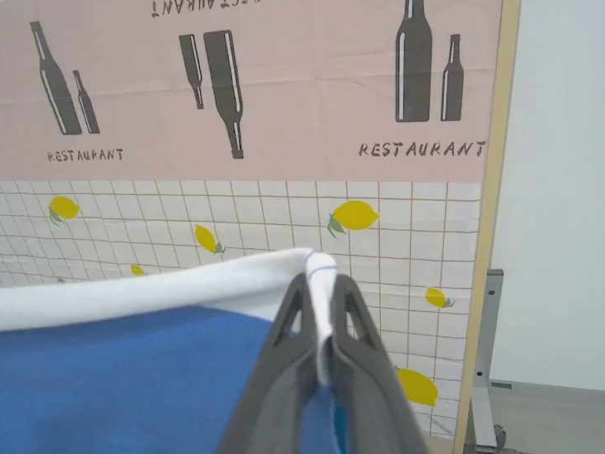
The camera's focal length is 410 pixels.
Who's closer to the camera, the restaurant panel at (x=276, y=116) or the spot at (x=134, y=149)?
The nearer one is the restaurant panel at (x=276, y=116).
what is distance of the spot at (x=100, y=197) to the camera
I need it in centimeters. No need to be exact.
It's about 78 cm away.
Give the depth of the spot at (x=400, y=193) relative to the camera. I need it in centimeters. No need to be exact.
It's about 61 cm away.
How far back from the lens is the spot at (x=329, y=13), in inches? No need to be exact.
Depth: 21 in.
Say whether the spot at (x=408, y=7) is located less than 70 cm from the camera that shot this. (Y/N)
Y
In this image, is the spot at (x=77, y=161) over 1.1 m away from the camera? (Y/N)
N
